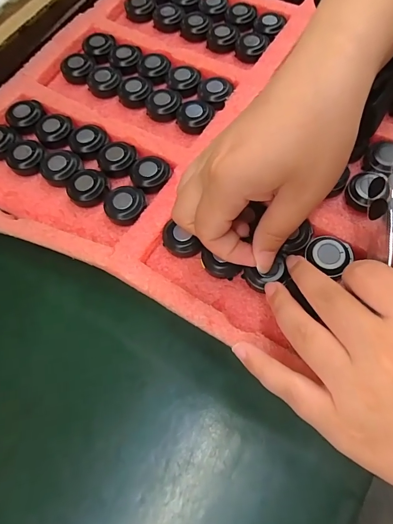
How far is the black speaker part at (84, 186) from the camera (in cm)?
26.5
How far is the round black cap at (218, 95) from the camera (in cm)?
29.7
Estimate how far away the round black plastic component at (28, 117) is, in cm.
29.3
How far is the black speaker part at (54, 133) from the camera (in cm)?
28.7
